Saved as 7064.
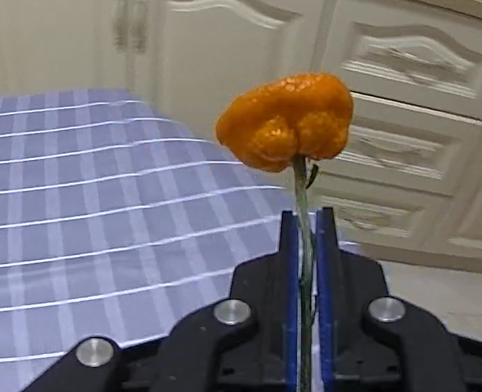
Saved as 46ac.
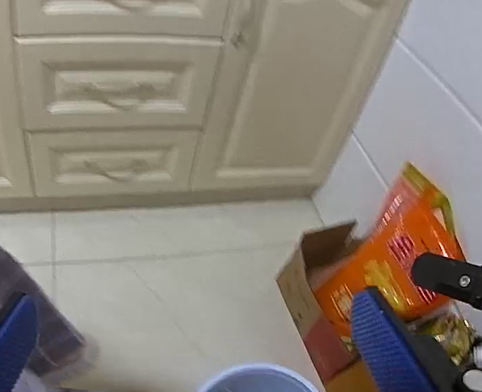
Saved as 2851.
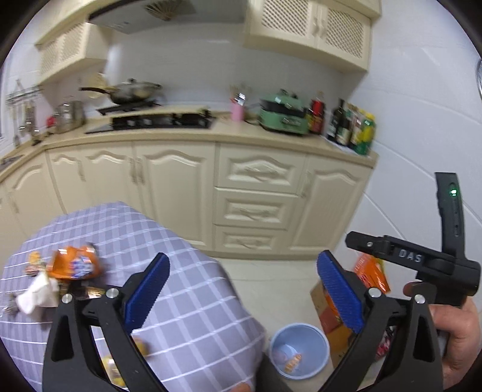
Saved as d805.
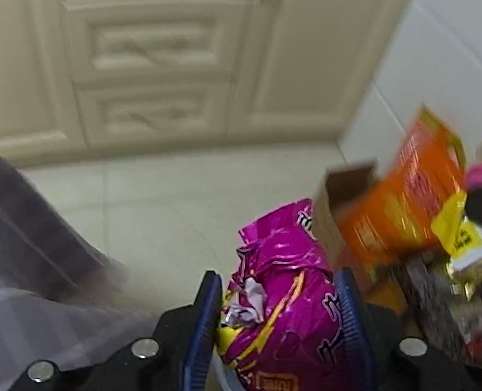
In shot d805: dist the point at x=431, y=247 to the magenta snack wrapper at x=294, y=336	76 cm
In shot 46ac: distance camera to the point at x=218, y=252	111 cm
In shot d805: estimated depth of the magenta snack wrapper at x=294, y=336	10 cm
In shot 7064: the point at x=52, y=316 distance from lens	27 cm
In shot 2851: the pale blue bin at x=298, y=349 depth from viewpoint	65 cm
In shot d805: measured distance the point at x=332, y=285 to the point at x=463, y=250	11 cm
